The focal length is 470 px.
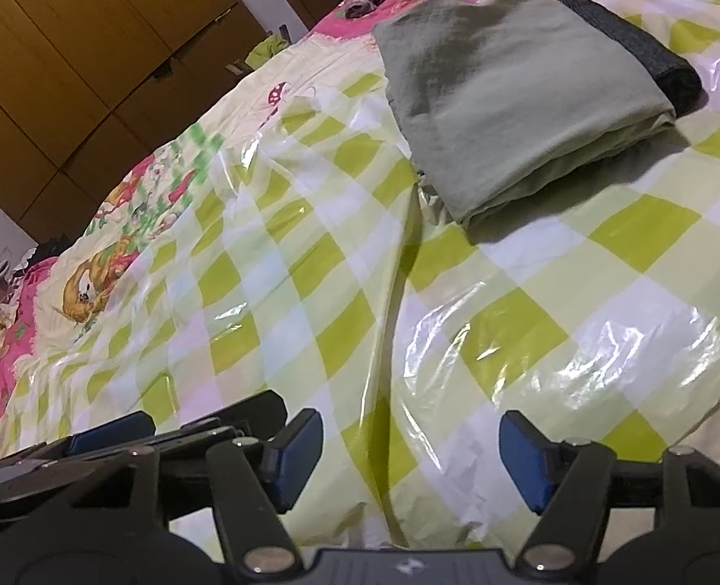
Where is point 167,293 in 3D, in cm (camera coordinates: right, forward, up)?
(-25.2, 58.0, 0.0)

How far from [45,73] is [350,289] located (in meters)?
2.33

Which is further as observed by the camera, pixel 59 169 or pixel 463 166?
pixel 59 169

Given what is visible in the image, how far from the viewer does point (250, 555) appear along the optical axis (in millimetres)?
54

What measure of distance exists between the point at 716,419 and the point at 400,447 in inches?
6.77

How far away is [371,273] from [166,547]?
1.016 feet

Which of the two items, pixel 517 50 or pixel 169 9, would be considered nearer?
pixel 517 50

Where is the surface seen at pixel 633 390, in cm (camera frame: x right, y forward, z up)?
(12.7, 19.1, -4.6)

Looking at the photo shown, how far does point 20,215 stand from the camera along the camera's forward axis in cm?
198.8

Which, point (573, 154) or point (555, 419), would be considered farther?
point (573, 154)

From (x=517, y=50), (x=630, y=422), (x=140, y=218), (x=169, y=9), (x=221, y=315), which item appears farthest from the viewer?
(x=169, y=9)

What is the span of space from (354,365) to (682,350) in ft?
0.64

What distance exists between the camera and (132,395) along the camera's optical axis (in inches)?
18.74

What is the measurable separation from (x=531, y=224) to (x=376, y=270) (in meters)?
0.12

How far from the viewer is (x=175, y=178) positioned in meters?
1.01

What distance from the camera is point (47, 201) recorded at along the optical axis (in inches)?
79.72

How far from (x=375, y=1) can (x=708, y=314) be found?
1242 mm

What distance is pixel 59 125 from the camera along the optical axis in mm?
1893

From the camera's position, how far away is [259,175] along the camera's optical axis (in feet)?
2.06

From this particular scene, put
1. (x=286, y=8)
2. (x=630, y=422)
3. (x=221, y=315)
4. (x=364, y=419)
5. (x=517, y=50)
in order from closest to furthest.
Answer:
(x=630, y=422)
(x=364, y=419)
(x=517, y=50)
(x=221, y=315)
(x=286, y=8)

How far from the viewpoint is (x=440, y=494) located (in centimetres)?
23.5

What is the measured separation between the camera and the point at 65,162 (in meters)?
1.98

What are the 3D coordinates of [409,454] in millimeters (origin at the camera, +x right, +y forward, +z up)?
(27, 256, -92)
